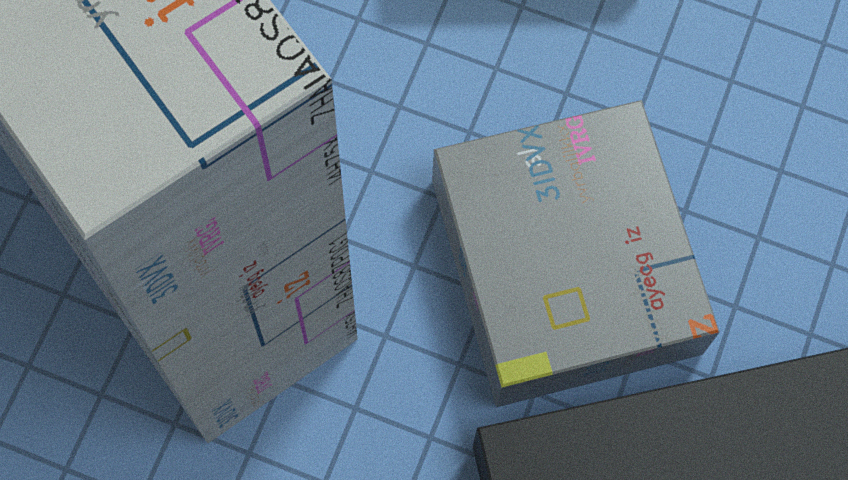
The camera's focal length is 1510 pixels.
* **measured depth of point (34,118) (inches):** 12.4
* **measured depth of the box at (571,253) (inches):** 19.5
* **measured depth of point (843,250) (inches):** 20.8
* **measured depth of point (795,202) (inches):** 21.1
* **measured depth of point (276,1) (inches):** 22.0
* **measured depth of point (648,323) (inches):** 19.2
